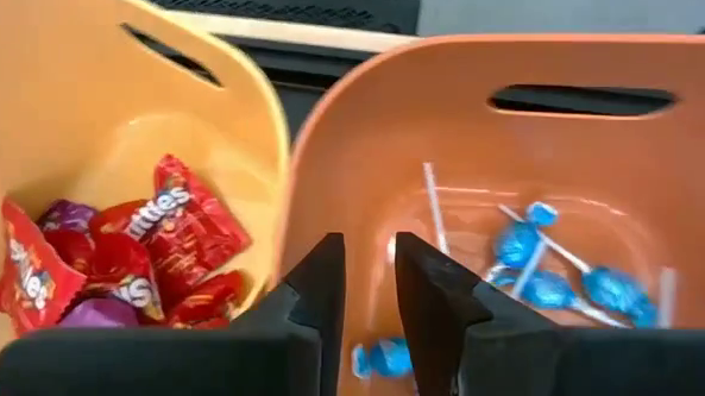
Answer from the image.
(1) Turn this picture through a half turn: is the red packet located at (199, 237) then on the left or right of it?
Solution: Right.
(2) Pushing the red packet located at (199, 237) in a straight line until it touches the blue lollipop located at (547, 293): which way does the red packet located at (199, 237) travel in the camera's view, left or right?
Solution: Right.
